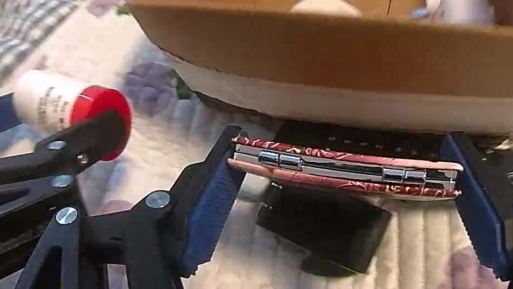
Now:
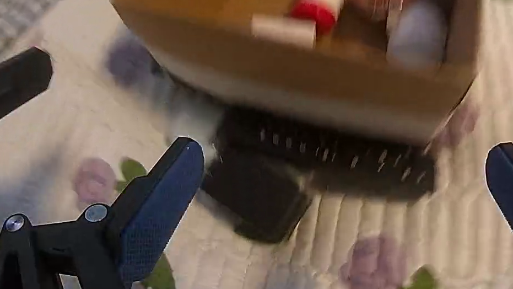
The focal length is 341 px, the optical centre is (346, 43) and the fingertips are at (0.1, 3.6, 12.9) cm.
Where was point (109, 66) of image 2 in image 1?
[128, 95]
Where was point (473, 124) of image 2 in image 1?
out of view
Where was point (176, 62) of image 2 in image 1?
[209, 76]
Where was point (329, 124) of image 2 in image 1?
[398, 127]
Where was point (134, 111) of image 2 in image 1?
[162, 143]
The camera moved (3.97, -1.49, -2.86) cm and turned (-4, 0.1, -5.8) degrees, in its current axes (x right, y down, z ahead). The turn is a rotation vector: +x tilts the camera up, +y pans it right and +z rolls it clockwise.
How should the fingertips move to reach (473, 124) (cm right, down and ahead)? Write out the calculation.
Same point in image 1: out of view, so can't triangulate
Estimated depth ≈ 23.0 cm
Right of the camera ≈ 9.2 cm
Down from the camera ≈ 5.8 cm
From the fingertips = (right, down, depth) - fingertips = (9.2, 5.8, 23.0) - (0.1, 3.6, 12.9) = (9.1, 2.2, 10.1) cm
Would closing now pinch that exact spot? no
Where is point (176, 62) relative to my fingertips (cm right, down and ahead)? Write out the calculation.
Same point in image 1: (209, 76)
Lens distortion: too large to triangulate
Estimated depth ≈ 21.1 cm
Right of the camera ≈ -11.6 cm
Down from the camera ≈ 1.2 cm
From the fingertips = (right, down, depth) - fingertips = (-11.6, 1.2, 21.1) - (0.1, 3.6, 12.9) = (-11.7, -2.4, 8.2) cm
Would closing now pinch that exact spot? no
